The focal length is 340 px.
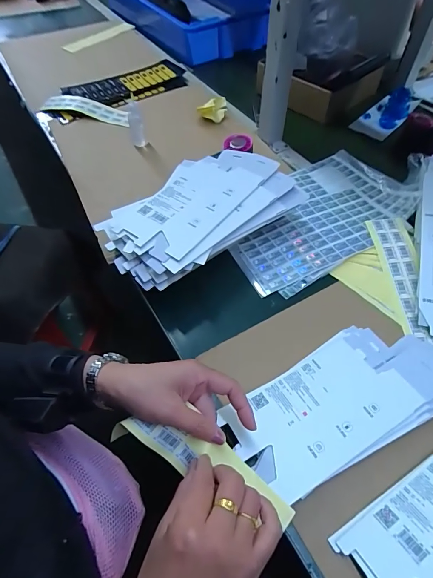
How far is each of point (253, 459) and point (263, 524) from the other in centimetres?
8.7

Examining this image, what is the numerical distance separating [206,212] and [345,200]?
0.30 meters

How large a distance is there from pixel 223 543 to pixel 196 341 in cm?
26.5

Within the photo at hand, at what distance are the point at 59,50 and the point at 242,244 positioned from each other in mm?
1065

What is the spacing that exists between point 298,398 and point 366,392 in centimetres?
8.3

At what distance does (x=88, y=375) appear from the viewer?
352 millimetres

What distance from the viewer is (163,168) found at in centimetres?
74.8

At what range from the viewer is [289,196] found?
55.0cm

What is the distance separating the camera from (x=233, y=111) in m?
0.86

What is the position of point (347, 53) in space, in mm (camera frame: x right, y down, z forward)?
(354, -633, 926)

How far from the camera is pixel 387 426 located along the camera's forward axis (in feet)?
1.26

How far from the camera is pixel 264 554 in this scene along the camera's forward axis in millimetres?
265

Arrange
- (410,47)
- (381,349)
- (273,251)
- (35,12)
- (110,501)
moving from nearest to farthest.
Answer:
1. (110,501)
2. (381,349)
3. (273,251)
4. (410,47)
5. (35,12)

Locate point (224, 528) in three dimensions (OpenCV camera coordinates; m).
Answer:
(0.006, 0.191, 0.264)

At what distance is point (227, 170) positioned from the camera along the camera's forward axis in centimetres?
57.2

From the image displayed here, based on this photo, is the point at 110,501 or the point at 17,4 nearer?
the point at 110,501

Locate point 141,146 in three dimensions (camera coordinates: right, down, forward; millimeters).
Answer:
(-167, -317, 765)

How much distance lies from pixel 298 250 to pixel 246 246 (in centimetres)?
8.8

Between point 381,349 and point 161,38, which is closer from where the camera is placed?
point 381,349

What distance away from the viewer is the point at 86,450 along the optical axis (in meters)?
0.44

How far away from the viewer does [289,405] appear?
15.97 inches

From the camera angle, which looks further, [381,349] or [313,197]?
[313,197]

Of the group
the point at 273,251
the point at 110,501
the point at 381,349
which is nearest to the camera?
the point at 110,501
